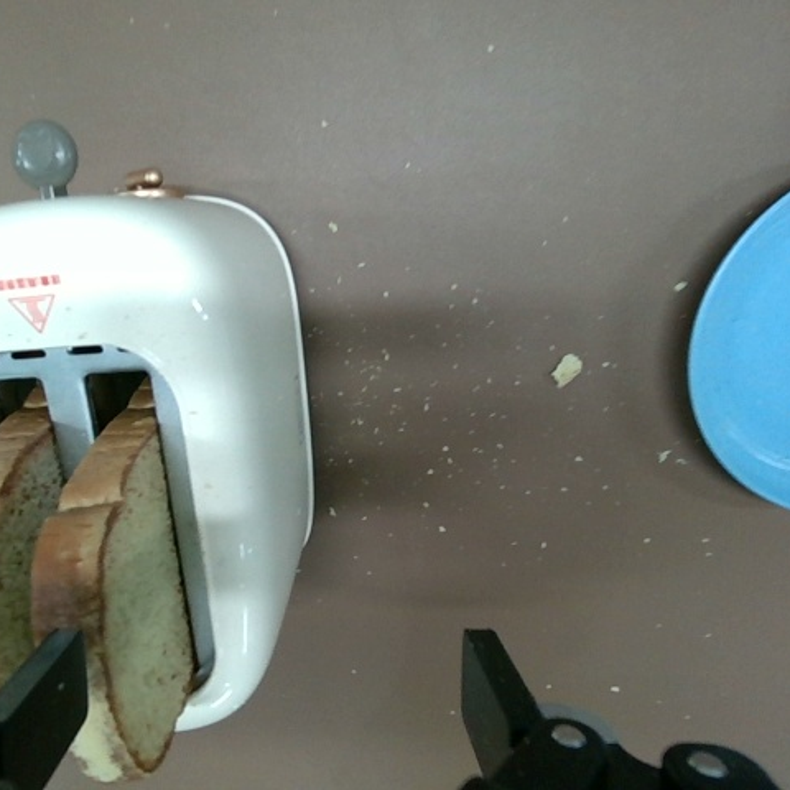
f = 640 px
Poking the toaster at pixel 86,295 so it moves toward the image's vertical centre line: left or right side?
left

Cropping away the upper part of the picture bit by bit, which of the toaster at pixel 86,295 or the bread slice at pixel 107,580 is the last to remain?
the bread slice

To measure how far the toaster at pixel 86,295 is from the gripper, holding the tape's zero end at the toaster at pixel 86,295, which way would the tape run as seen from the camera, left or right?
right

